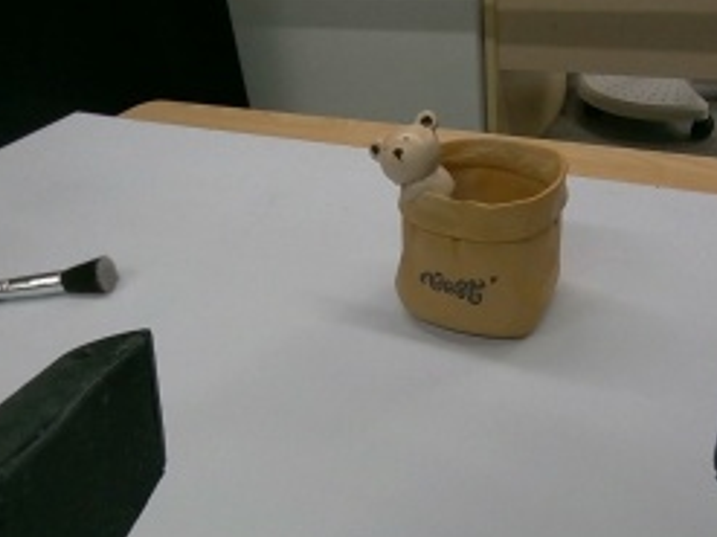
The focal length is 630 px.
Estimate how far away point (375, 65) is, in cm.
163.5
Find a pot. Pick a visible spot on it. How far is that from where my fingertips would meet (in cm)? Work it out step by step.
Where the fingertips would meet: at (431, 352), depth ≈ 11.2 cm
Pot: at (480, 242), depth ≈ 27.7 cm
Forward = object depth − fingertip depth = 27.7 − 11.2 = 16.5 cm
Right of the fingertips ≈ 3.4 cm
Down from the fingertips ≈ -3.9 cm
Total distance = √(forward² + right² + down²) = √(16.5² + 3.4² + (-3.9)²) = 17.3 cm
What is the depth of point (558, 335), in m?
0.310
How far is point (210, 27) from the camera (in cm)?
158.0
